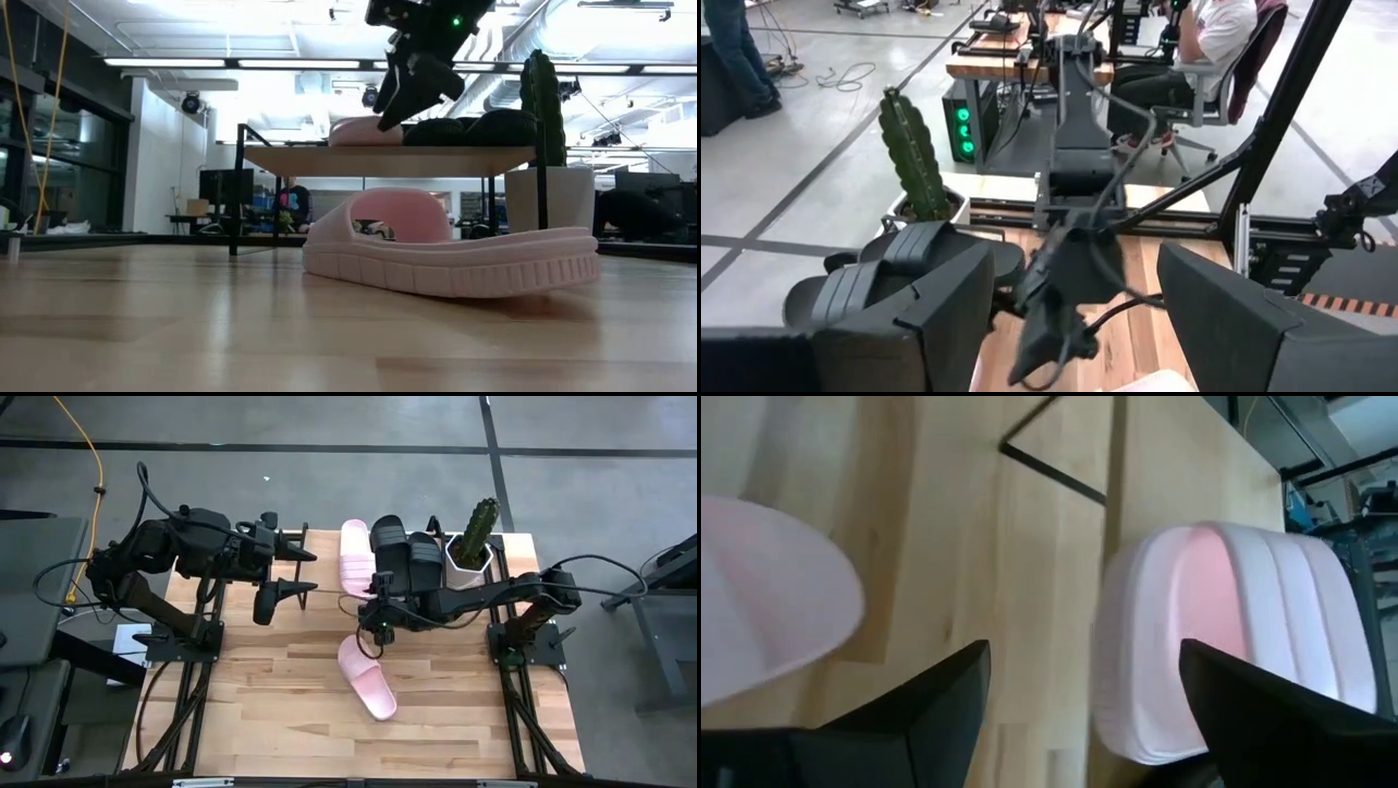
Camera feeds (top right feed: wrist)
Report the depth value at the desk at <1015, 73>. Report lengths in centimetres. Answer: 165.2 centimetres.
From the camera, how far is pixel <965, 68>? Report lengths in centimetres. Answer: 165.7 centimetres.
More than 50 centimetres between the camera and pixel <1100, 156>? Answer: Nope.
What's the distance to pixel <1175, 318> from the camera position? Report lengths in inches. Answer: 3.8 inches.
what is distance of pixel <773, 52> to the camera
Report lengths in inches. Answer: 158.0 inches.
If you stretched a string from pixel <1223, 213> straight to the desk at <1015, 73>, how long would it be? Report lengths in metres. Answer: 1.215 metres.
